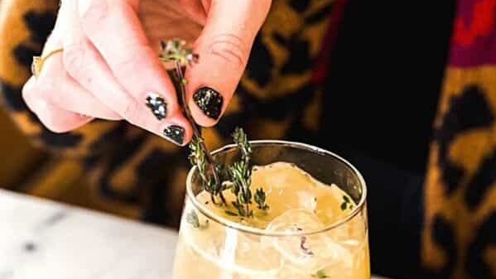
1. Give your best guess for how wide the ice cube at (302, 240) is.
around 28 millimetres
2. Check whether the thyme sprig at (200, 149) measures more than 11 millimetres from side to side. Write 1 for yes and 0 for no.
1
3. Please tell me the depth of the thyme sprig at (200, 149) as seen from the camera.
around 550 millimetres
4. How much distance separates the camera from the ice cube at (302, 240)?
around 529 millimetres
